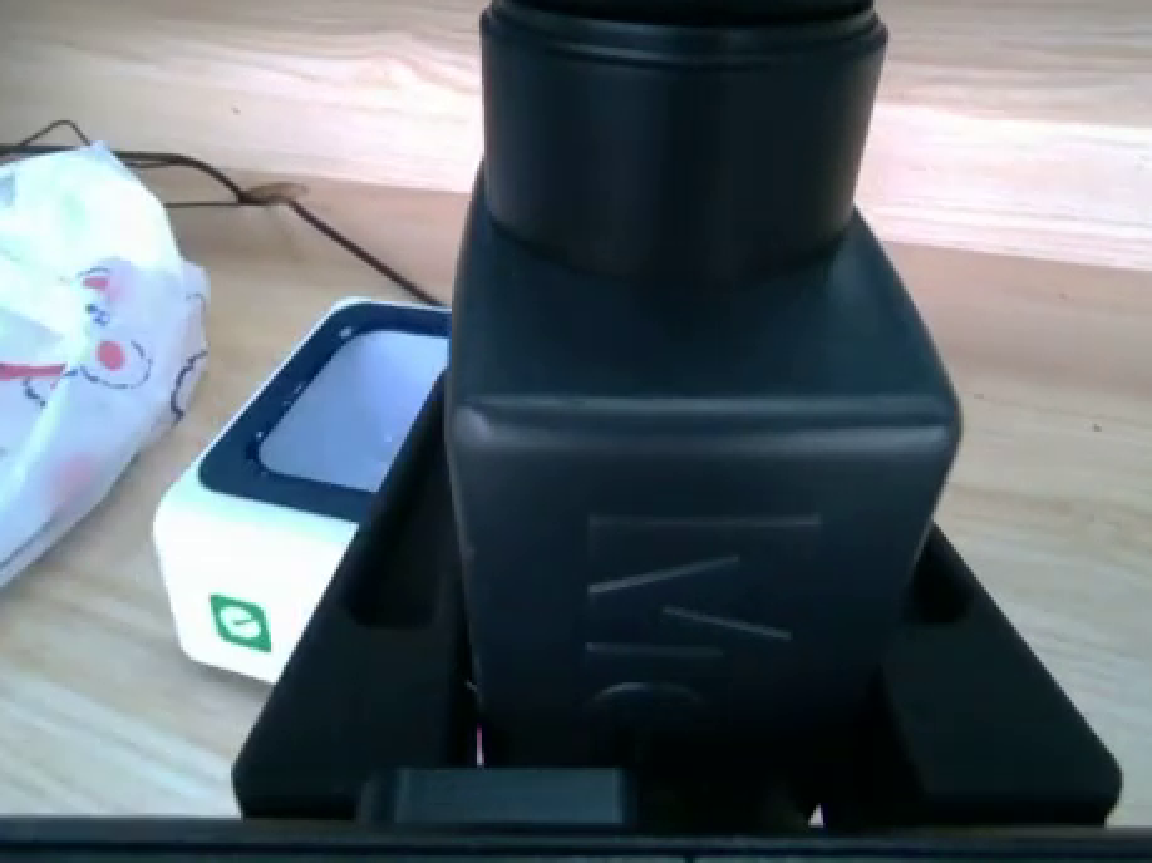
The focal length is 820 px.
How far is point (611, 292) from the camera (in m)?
0.067
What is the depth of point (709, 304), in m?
0.066
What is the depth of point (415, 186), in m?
0.588
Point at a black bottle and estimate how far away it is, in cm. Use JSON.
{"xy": [704, 410], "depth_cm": 5.8}
